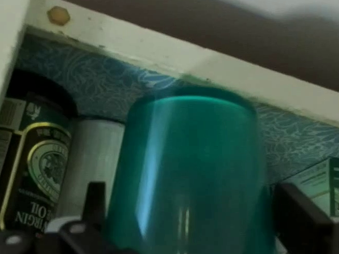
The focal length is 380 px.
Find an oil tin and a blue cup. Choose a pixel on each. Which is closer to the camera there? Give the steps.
Oil tin: pixel (41, 163), depth ≈ 21.9 cm
Blue cup: pixel (197, 153), depth ≈ 15.8 cm
Comparison: 15.8 < 21.9
Closer to the camera: blue cup
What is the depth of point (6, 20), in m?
0.166
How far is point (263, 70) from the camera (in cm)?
22.5
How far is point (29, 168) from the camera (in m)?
0.213
